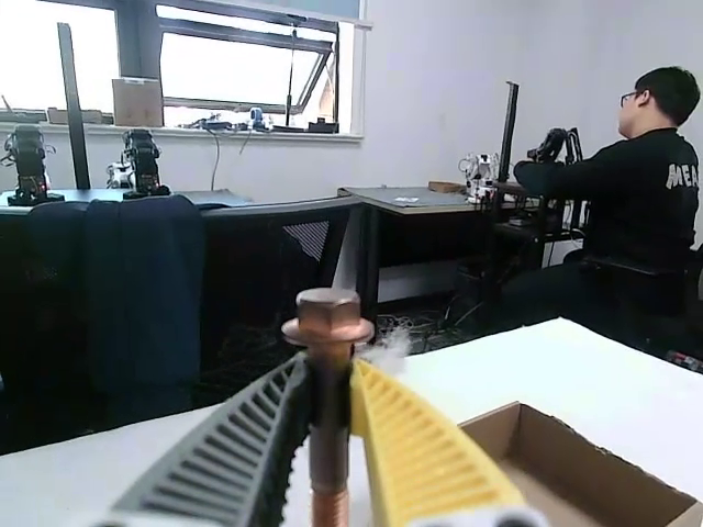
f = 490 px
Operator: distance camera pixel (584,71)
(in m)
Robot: 2.71 meters or so.
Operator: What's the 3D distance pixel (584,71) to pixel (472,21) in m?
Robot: Approximately 0.68 meters.
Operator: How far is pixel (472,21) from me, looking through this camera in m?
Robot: The camera is 2.63 meters from pixel (472,21).
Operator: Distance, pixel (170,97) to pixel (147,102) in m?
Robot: I'd say 0.18 meters.
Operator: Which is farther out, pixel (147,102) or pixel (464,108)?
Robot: Pixel (464,108) is more distant.
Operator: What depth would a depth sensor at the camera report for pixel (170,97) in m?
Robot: Roughly 2.15 meters from the viewpoint.
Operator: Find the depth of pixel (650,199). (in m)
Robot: Depth: 1.43 meters.
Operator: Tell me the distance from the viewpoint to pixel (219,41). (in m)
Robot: Somewhere near 2.18 meters.
